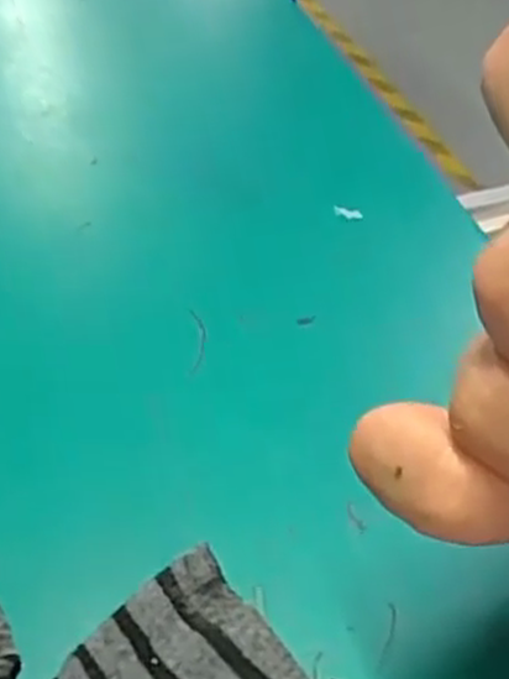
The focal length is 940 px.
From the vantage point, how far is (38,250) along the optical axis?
37.06 inches

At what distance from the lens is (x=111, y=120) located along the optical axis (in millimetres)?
860

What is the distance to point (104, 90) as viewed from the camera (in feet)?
2.748

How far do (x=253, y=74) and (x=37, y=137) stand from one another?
23.4cm

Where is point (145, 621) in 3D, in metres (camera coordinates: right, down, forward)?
(-0.018, 0.047, 0.155)

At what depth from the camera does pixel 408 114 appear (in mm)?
2180

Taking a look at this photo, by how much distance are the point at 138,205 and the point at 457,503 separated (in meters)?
0.820

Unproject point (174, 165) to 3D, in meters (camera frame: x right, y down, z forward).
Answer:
(-0.076, -0.163, 0.894)

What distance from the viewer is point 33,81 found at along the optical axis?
865mm

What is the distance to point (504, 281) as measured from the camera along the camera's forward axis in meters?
0.126

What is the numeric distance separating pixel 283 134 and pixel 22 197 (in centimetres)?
26.9

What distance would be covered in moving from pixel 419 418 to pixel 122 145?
76.3 cm

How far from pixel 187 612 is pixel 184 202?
2.593 ft

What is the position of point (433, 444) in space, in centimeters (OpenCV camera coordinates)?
(2.7, 1.6, 14.4)

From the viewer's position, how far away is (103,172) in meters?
0.907

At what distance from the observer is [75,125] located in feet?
2.876

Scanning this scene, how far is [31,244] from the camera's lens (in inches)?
36.67
